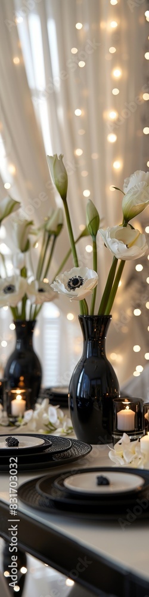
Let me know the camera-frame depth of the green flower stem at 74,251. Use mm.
2089 millimeters
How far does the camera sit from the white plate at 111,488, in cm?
155.7 centimeters
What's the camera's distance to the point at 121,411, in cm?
189.8 centimeters
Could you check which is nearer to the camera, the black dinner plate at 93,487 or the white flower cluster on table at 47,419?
the black dinner plate
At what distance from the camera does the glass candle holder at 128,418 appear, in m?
1.894 meters
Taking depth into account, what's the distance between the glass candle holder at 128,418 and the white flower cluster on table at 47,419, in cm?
36.1 centimeters
